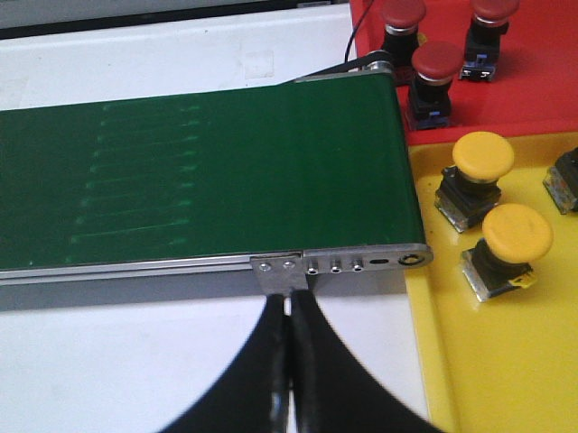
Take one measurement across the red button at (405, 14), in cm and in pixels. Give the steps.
Physical size ~ 3.5 cm
Edge pixels: (381, 14), (424, 14)
Size in the image = 424 - 381 = 43 px
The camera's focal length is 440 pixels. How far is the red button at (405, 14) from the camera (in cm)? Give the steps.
Depth = focal length * physical size / size in the image = 440 * 3.5 / 43 = 35.8 cm
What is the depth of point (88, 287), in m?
0.366
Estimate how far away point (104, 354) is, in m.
0.334
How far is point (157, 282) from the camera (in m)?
0.360
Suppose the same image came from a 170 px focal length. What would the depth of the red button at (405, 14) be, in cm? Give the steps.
Depth = focal length * physical size / size in the image = 170 * 3.5 / 43 = 13.8 cm
